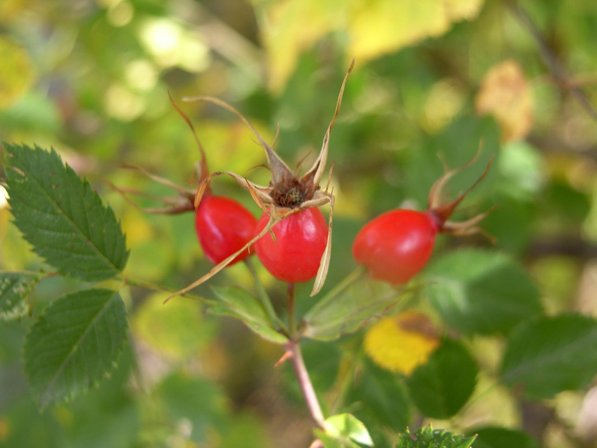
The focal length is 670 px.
The length of the ripe red fruit seen at 410,234 is what? Round it. Say it as you would aloud. -> three centimetres
How far is the small green leaflet seen at 63,215 to the ripe red fruit seen at 410,234? Round it. Say it as you would aloud. -> six centimetres
What's the end-to-end length of the dried sepal seen at 232,257? Round it. Say it as you would aloud. -> two centimetres
what is distance between the brown calyx seen at 449,207 and the dried sepal seen at 232,257
Round it. Say it as you would aloud. -> five centimetres
How broad is the ripe red fruit seen at 410,234? Round it. Say it as you would aloud. -> one centimetre
Can u tell how long the small green leaflet seen at 63,215 is
Round it. Say it as you would aloud. -> three centimetres
